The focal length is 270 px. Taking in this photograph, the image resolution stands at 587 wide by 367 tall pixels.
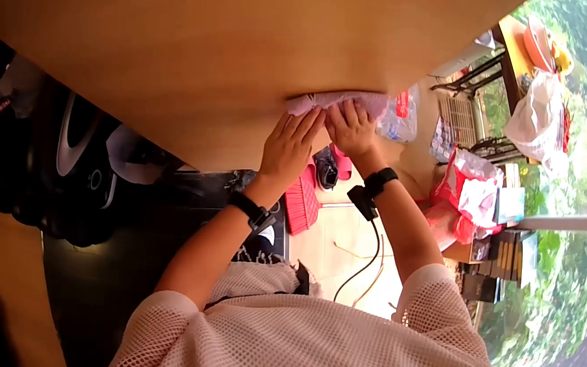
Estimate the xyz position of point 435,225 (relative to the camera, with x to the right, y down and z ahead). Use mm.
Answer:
(739, 225, 1268)

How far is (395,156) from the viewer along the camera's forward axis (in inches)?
59.26

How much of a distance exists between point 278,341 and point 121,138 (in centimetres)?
116.1

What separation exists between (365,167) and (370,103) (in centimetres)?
14.5

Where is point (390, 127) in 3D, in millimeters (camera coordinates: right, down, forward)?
(534, -298, 1403)

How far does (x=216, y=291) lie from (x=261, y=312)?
139mm

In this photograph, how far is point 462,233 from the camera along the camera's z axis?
1.19 metres

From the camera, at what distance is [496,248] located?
127.2 centimetres

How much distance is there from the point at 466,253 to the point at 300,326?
1449 mm

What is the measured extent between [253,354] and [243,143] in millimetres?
876

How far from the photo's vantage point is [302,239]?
1.37 meters

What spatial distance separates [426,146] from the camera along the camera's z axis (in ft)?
5.12

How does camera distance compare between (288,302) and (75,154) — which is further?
(75,154)

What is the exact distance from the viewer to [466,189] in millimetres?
1100

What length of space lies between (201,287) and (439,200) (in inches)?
54.74

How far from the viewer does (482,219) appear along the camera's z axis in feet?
3.92

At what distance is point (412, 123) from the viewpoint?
1.33 metres

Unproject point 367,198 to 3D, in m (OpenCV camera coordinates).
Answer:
(0.129, 0.026, 0.463)

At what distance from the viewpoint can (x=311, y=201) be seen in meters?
1.36
